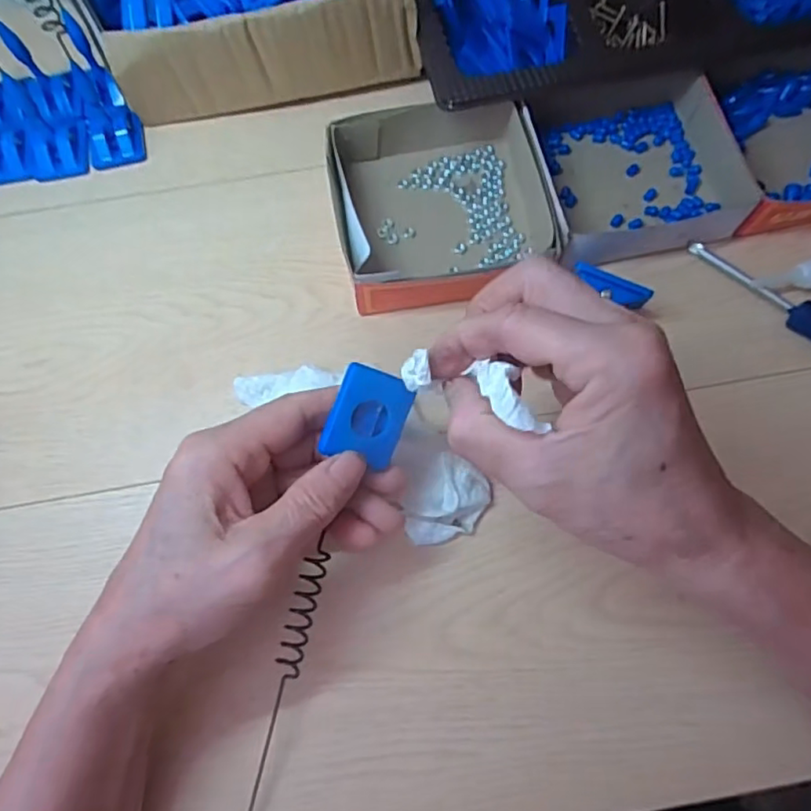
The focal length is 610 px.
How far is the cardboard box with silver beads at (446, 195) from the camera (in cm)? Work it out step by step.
Edge pixels: (334, 220), (551, 181)
Actual size: about 13.3 cm
Apparent size = sqrt((551 - 334)^2 + (220 - 181)^2) = 220 px
Distance from the camera = focal length * actual size / apparent size = 610 * 13.3 / 220 = 36.9 cm
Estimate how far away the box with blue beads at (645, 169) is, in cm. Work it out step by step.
Edge pixels: (553, 184), (740, 148)
Actual size: about 11.9 cm
Apparent size = sqrt((740 - 553)^2 + (184 - 148)^2) = 190 px
Distance from the camera = focal length * actual size / apparent size = 610 * 11.9 / 190 = 38.2 cm
